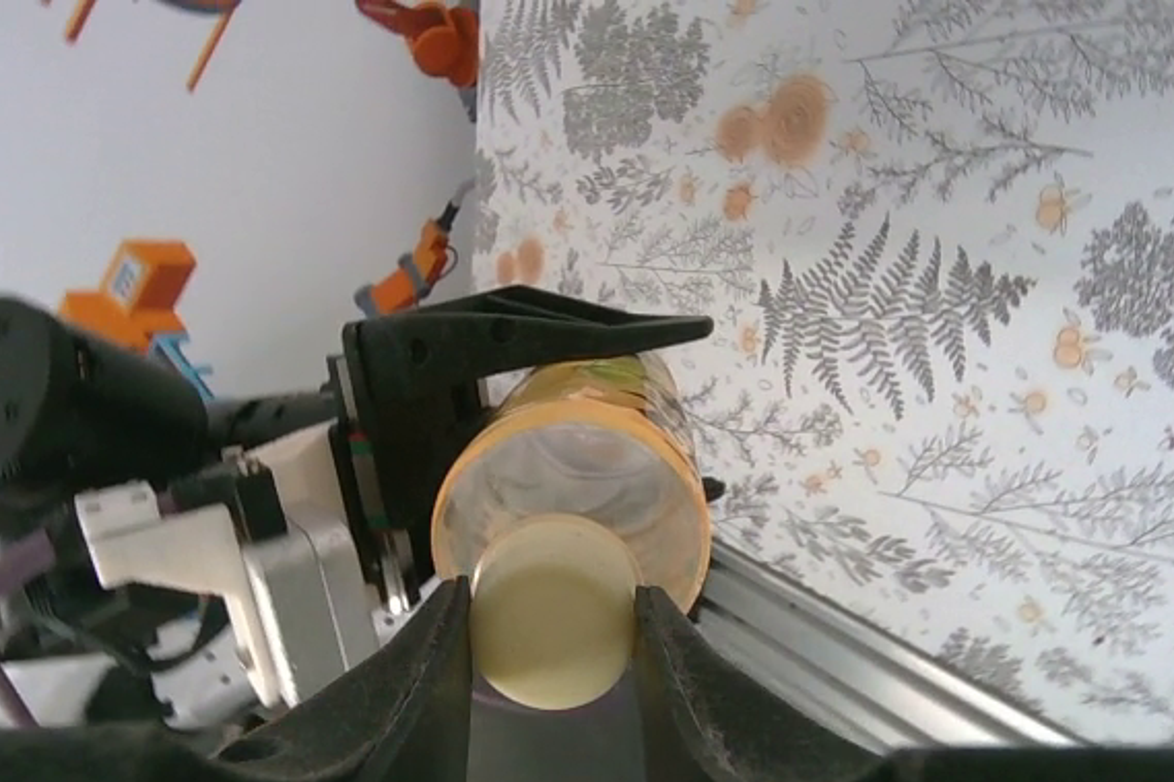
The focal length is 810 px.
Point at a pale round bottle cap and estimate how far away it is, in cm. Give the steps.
Location: (558, 576)
Edge pixels: (546, 709), (561, 513)
Span in pixels = sqrt((561 - 546)**2 + (709 - 513)**2) = 197 px
Real span ~ 3.5 cm
Depth = focal length * real span / span in pixels = 810 * 3.5 / 197 = 14.4 cm
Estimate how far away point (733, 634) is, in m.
0.54
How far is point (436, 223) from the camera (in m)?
0.80
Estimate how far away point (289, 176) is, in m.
0.71
